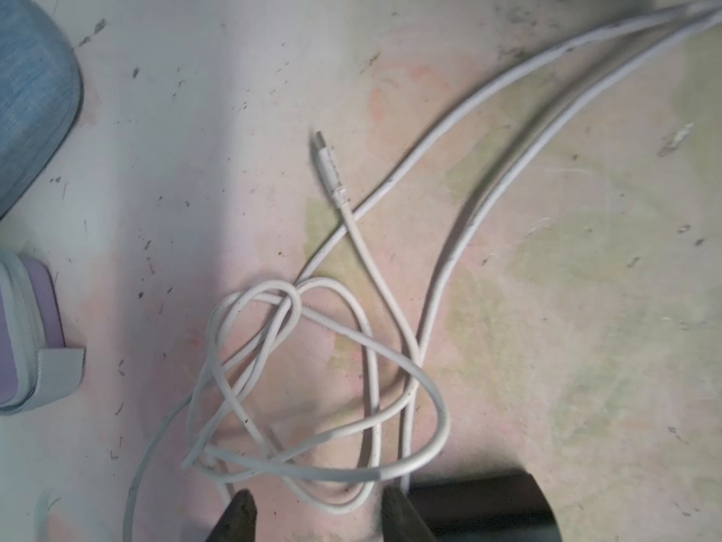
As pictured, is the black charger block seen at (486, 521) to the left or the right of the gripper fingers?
right
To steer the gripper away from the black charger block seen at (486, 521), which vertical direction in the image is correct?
up
